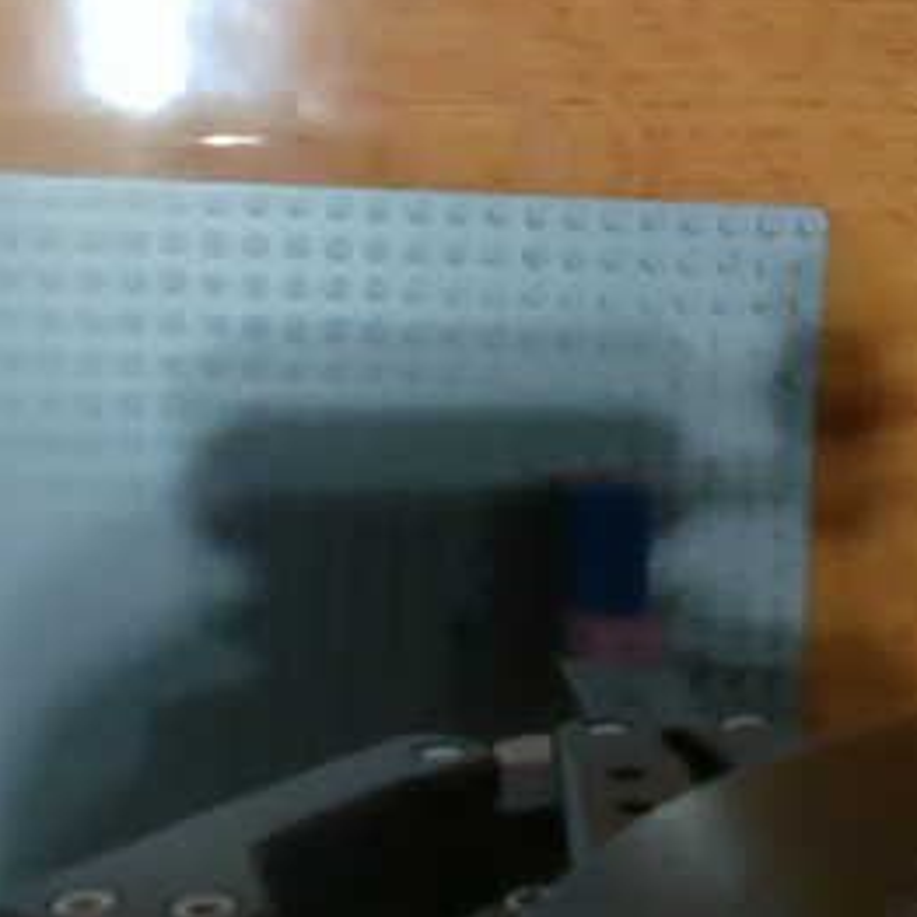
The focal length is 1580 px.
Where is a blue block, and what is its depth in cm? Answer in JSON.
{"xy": [600, 505], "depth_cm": 30.1}
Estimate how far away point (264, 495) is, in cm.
31.6
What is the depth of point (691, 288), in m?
0.320
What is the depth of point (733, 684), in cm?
33.1
